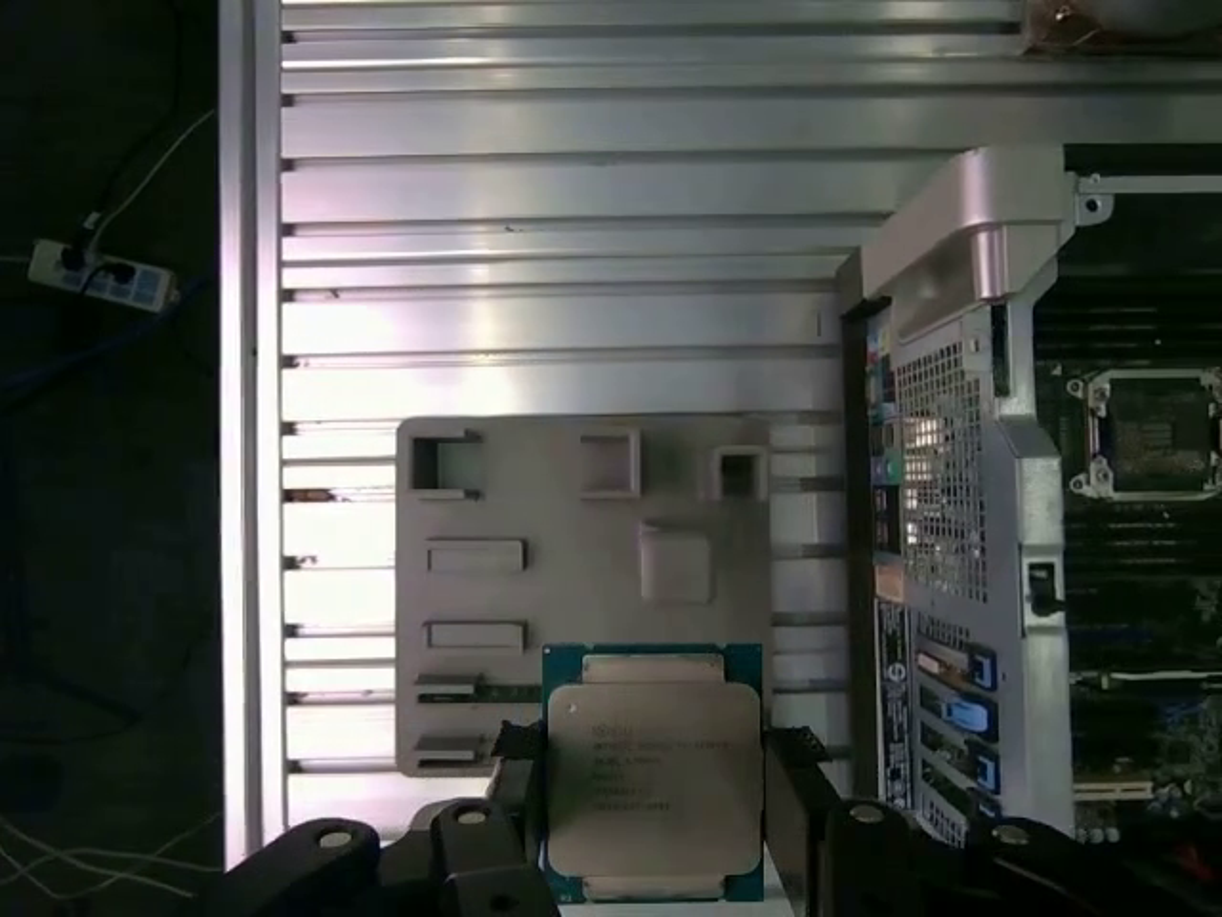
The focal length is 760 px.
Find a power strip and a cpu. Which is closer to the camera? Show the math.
Power strip: at (102, 277), depth ≈ 124.4 cm
Cpu: at (650, 767), depth ≈ 14.5 cm
Depths: 14.5 < 124.4
Answer: cpu
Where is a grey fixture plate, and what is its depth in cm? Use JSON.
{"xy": [611, 574], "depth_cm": 43.9}
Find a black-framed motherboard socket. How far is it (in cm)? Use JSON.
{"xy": [1156, 430], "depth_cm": 43.0}
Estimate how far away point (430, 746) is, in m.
0.42
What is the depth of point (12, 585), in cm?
123.5
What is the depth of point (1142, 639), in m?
0.43
